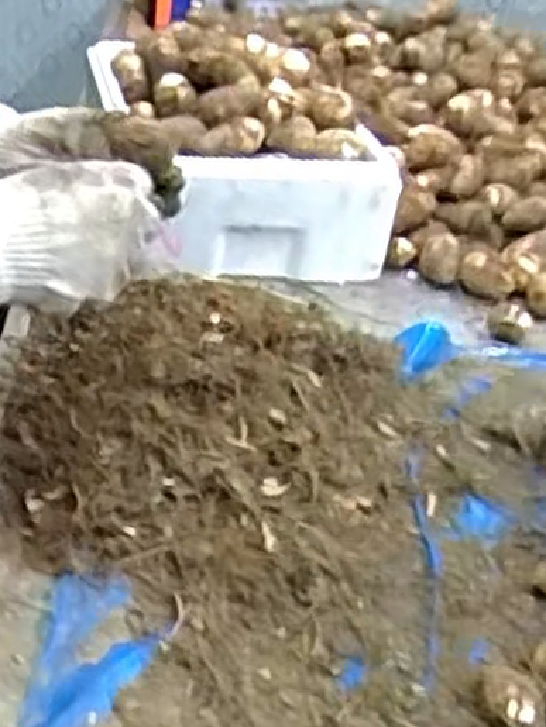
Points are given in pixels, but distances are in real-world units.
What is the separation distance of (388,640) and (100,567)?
19.5cm

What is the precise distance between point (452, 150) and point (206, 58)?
0.343 meters

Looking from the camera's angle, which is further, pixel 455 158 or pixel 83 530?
pixel 455 158

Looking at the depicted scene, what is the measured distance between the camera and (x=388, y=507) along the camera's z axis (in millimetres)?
819

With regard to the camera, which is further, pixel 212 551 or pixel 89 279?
pixel 212 551

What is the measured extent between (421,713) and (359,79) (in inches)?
50.00

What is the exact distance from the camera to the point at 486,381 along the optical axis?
1039 mm

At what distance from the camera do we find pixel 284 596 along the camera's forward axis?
0.713 m

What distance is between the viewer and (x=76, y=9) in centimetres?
241.4

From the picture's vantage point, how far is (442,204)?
4.304 ft

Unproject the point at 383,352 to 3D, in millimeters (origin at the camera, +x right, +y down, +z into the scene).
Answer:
(98, -8, 1010)

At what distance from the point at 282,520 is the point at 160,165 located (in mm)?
267

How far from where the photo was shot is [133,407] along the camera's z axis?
0.830 m

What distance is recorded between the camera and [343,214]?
1170 millimetres

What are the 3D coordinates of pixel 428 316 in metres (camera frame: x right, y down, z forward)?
(0.157, -0.046, 1.157)

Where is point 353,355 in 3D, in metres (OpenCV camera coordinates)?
(0.070, -0.005, 0.986)

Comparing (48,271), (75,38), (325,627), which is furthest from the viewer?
(75,38)

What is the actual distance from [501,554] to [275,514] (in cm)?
16.4

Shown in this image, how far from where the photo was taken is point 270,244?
1184 millimetres

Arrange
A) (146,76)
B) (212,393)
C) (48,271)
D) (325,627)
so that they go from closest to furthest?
(48,271) < (325,627) < (212,393) < (146,76)

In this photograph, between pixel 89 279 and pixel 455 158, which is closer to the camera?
pixel 89 279

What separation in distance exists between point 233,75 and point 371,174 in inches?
8.37

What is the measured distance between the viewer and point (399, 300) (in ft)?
3.888
